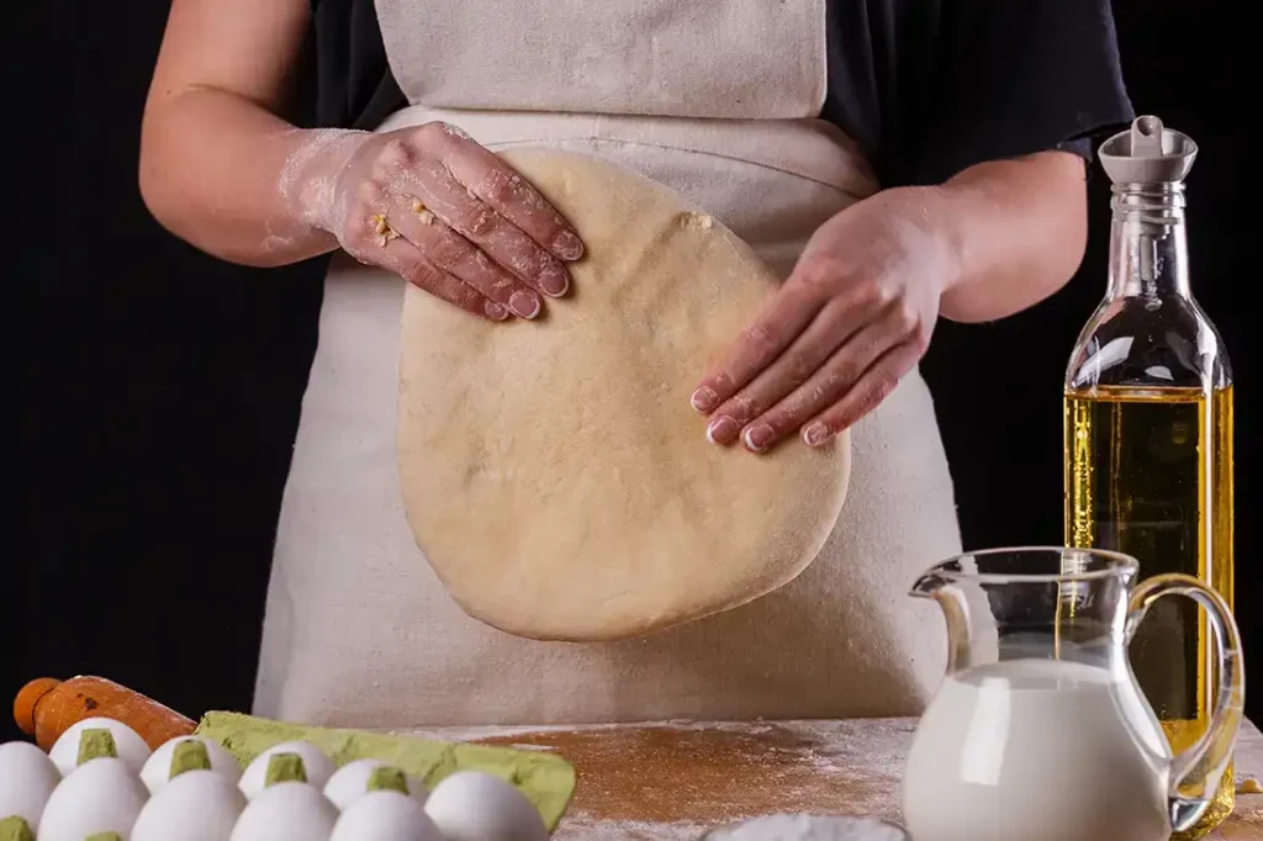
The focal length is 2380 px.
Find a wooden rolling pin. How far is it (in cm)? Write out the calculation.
Pixel: (94, 702)
Edges: (12, 702), (196, 723)
Size in the image = sqrt((196 - 12)^2 + (723 - 702)^2) = 185 px
True size ≈ 9.4 cm
Depth = focal length * true size / size in the image = 2380 * 9.4 / 185 = 120.9 cm
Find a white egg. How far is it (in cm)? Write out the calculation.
Pixel: (360, 782)
Edges: (325, 784), (423, 783)
Size in the image = sqrt((423 - 325)^2 + (784 - 783)^2) = 98 px
True size ≈ 4.2 cm
Depth = focal length * true size / size in the image = 2380 * 4.2 / 98 = 102.0 cm
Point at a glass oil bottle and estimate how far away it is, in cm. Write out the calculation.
Pixel: (1155, 434)
Edges: (1135, 126), (1185, 839)
Size in the image = sqrt((1185 - 1135)^2 + (839 - 126)^2) = 715 px
True size ≈ 34.7 cm
Depth = focal length * true size / size in the image = 2380 * 34.7 / 715 = 115.5 cm
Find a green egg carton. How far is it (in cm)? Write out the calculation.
Pixel: (405, 754)
Edges: (200, 724), (571, 784)
Size in the image = sqrt((571 - 200)^2 + (784 - 724)^2) = 376 px
True size ≈ 17.2 cm
Depth = focal length * true size / size in the image = 2380 * 17.2 / 376 = 108.9 cm
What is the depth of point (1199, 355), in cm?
114.5
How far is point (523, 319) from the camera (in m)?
1.316
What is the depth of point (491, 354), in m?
1.324
